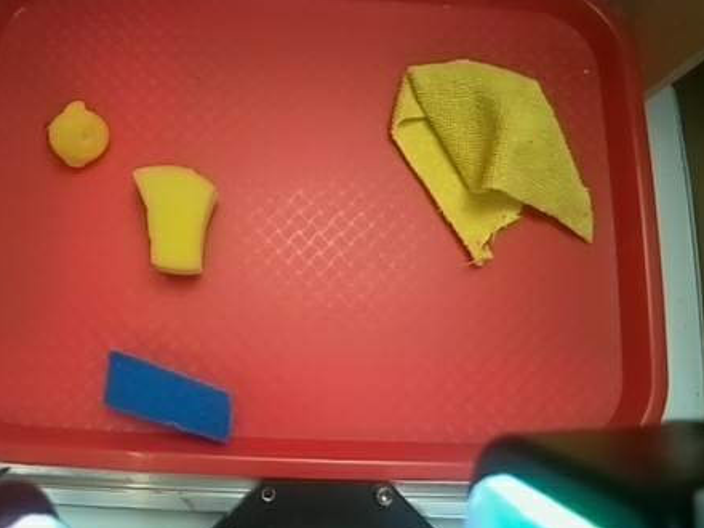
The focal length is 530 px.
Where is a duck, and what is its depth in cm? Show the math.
Pixel: (80, 133)
Endpoints: (57, 115), (98, 155)
Span in the image = sqrt((98 - 57)^2 + (155 - 115)^2) = 57 px
Real span ≈ 3.2 cm
Distance = focal length * real span / span in the image = 530 * 3.2 / 57 = 29.8 cm
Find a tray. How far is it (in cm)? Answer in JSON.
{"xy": [303, 437], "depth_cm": 29.3}
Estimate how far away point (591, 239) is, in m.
0.307
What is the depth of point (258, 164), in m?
0.309
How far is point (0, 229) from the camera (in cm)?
30.5
